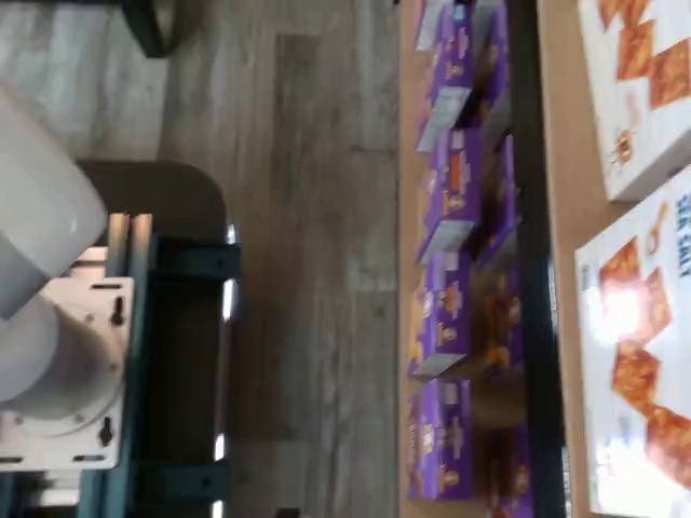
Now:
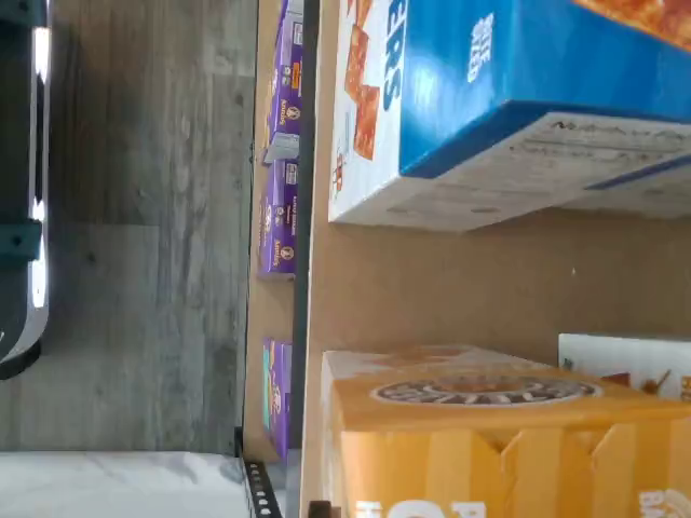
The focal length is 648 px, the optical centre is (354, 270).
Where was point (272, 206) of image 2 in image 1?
[434, 427]
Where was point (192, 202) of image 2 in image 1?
[338, 414]
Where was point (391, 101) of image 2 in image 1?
out of view
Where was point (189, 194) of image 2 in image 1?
[335, 407]
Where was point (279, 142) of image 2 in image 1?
[436, 360]
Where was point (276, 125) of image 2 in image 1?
[434, 349]
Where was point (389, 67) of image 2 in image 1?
out of view
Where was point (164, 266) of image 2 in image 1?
[312, 482]
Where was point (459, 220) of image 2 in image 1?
out of view
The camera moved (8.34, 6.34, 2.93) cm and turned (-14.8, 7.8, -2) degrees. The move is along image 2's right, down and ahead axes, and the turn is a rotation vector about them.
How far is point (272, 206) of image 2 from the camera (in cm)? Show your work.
Match in image 1: (434, 427)
Lens distortion: small
With the camera's turn undone = (434, 427) rotated by (14.8, -7.8, 2) degrees = (341, 257)
Shift in x = 341 - 272 = 69 px
Pixels from centre = 341 - 354 = -13 px
Depth = (focal length · move right - pixels from centre · move ahead) / shift = (648 · 8.34 - (-13) · 2.93) / 69 = (5404.32 - (-38.09)) / 69 = 5442.41 / 69 = 78.9 cm
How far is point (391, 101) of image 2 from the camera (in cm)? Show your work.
Match in image 1: out of view, so can't triangulate
Depth ≈ 21.7 cm
